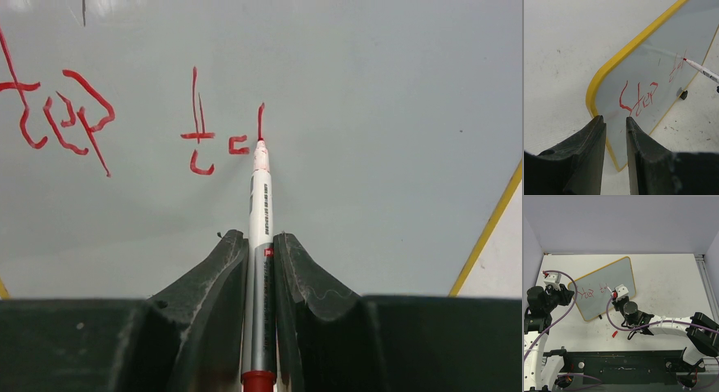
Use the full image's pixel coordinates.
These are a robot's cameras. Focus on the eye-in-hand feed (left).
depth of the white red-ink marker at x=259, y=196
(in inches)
6.4
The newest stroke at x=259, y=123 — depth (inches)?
7.6
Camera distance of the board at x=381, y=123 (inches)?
7.6
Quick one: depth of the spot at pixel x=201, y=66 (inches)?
6.9
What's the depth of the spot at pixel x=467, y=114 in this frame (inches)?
7.6
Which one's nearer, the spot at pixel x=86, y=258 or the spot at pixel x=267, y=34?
spot at pixel x=267, y=34
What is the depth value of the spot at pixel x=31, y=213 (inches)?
8.7
